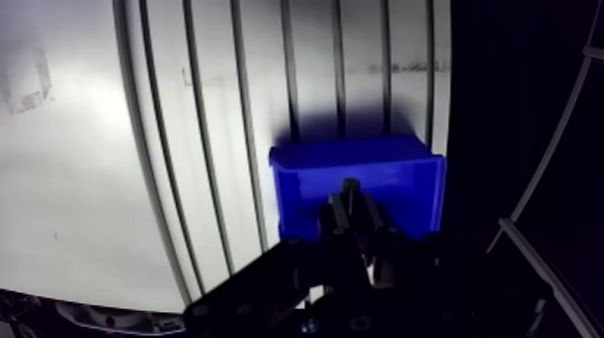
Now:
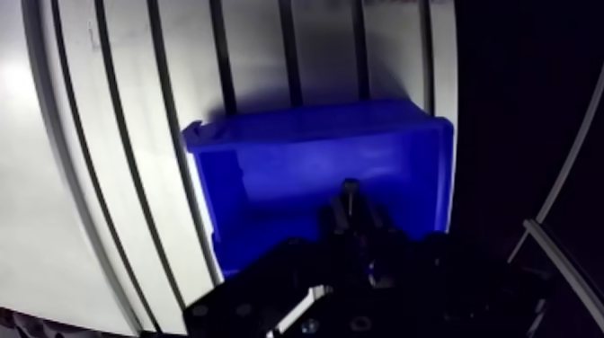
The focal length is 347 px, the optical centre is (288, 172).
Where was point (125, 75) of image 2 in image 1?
[212, 107]
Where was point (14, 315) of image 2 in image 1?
[57, 304]
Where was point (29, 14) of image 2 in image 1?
[121, 47]
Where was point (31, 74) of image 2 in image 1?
[121, 97]
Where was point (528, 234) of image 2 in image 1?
[503, 231]
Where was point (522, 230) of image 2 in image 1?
[498, 227]
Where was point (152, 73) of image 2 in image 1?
[236, 107]
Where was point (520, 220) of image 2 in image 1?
[496, 219]
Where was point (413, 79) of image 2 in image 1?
[419, 123]
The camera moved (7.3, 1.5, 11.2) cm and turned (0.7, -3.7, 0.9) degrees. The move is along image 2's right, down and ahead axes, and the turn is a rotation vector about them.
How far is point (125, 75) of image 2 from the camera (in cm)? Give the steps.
In image 1: (212, 107)
Lens distortion: too large to triangulate
Depth by eye ≈ 24.8 cm
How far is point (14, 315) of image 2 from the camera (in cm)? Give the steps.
In image 1: (57, 304)
Lens distortion: too large to triangulate
Depth by eye ≈ 40.3 cm
